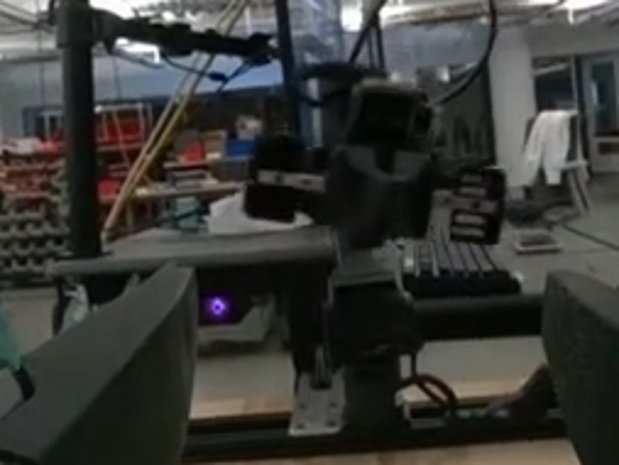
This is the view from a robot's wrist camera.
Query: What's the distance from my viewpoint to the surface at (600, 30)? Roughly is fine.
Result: 4819 mm
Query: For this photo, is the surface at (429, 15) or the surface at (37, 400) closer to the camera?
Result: The surface at (37, 400)
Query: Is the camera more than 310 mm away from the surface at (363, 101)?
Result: Yes
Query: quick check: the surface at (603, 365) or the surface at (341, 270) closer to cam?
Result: The surface at (603, 365)
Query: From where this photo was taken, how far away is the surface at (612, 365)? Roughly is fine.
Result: 87 mm
